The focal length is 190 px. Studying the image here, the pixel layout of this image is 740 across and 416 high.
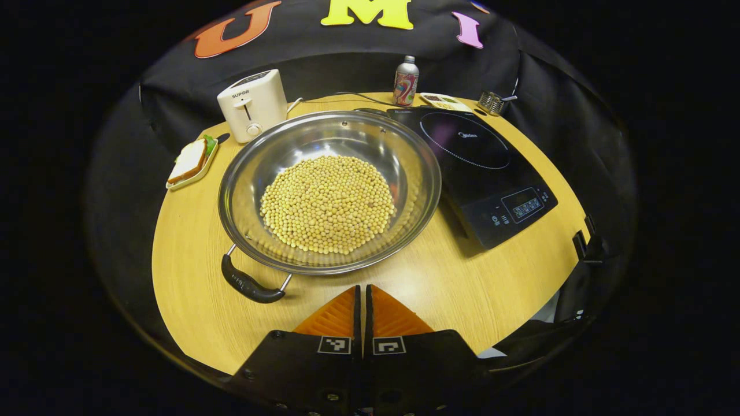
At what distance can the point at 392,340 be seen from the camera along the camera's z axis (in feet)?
0.226

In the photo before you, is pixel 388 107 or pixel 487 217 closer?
pixel 487 217

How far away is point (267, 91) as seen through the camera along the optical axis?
0.810ft

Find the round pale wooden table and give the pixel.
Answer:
(191, 277)

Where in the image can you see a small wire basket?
(492,102)

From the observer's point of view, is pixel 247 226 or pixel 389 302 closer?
pixel 389 302

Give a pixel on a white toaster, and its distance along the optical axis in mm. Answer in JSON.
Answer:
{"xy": [253, 105], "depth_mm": 253}

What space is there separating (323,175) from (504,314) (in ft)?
1.169

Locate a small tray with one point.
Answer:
(202, 173)

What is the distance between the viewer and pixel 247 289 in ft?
0.380

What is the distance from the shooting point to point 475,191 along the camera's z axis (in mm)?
212

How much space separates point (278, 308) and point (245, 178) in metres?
0.196

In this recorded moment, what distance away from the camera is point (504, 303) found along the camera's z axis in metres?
0.175

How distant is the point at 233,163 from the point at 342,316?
9.57 inches

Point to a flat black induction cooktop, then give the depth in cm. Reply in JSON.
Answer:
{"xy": [480, 167], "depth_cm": 23.7}

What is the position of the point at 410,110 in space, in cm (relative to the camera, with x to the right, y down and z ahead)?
(8.8, -23.8, 32.9)

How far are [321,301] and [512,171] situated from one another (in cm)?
36.0

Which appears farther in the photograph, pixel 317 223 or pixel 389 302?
pixel 317 223

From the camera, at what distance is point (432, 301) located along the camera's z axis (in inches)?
7.27

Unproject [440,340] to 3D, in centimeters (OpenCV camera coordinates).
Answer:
(3.5, 7.1, 6.4)

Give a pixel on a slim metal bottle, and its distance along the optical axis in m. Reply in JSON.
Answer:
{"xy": [406, 81], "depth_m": 0.364}

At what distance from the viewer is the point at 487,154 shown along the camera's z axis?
0.843 ft

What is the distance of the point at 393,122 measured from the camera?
0.238 metres
